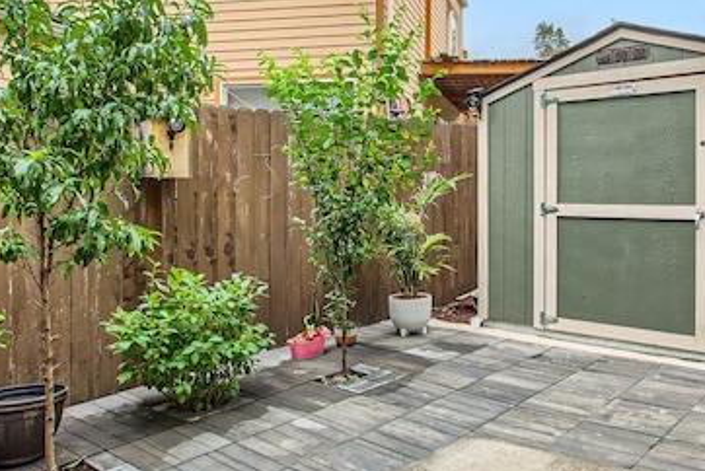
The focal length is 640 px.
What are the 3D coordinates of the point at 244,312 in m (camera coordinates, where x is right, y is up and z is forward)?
(-0.57, -0.41, 3.73)

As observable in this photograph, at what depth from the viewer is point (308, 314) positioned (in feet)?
16.2

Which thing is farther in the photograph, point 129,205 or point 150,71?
point 129,205

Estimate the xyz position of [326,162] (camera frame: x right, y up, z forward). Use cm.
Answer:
(-15, 45, 395)

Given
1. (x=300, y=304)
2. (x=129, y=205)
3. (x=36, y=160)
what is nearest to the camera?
(x=36, y=160)

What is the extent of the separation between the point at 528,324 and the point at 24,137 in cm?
363

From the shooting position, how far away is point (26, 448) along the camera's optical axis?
297 cm

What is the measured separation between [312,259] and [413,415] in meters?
1.32

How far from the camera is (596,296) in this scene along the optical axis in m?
4.46

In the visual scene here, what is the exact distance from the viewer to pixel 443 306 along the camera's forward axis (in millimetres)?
6052

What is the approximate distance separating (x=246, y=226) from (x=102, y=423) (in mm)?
1514

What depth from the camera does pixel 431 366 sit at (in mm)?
4189

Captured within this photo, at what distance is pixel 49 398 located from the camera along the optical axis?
281cm

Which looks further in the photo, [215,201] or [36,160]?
[215,201]

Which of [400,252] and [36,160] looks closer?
[36,160]

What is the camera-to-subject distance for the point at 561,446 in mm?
2799

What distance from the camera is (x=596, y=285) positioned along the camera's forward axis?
4.45m

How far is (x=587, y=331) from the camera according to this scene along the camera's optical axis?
14.9 ft

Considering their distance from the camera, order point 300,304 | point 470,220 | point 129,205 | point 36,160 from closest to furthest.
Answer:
point 36,160 → point 129,205 → point 300,304 → point 470,220

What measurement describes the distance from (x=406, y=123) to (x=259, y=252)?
144 cm

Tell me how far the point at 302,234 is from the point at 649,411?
8.83 feet

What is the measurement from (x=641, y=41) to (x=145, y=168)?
328cm

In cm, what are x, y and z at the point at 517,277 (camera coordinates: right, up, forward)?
(131, -33, 500)
